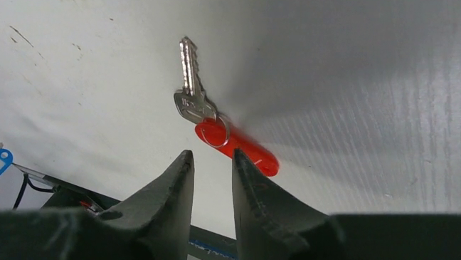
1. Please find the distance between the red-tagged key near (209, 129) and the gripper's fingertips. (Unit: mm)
12 mm
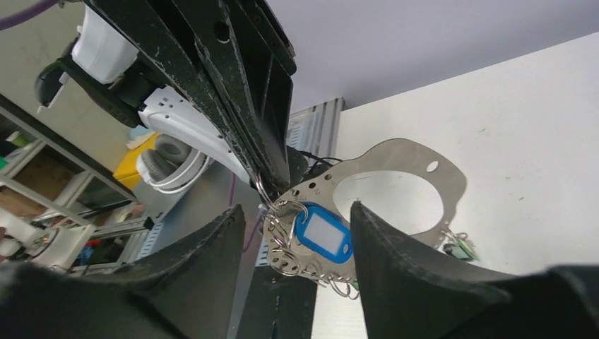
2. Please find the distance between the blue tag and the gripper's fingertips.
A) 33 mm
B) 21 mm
A)
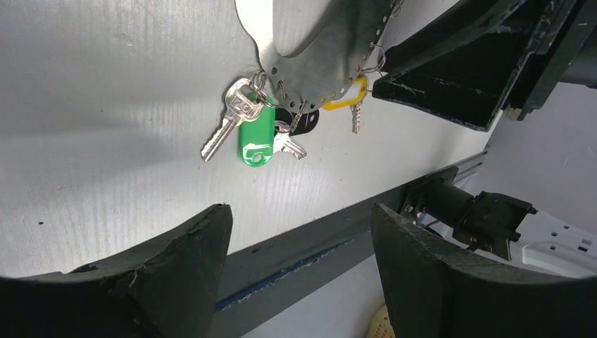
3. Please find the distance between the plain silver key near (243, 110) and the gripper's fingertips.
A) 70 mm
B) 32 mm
A)
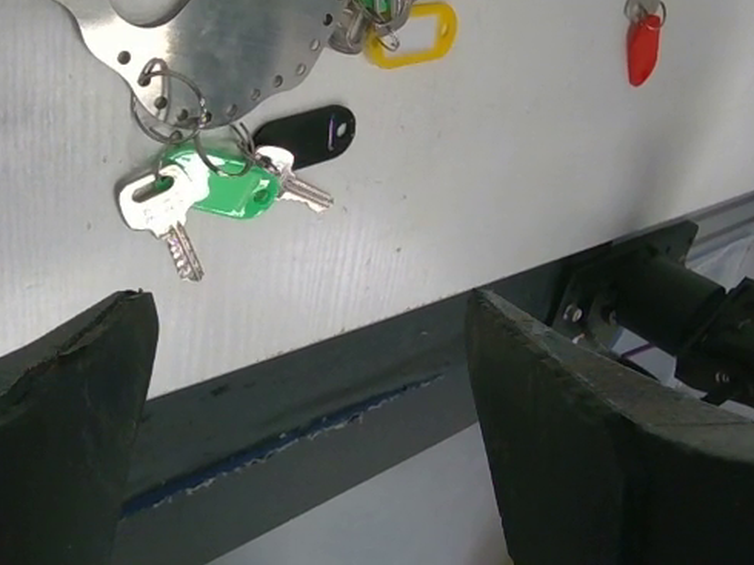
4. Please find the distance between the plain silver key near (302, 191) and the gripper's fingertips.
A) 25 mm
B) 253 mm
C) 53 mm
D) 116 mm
D)
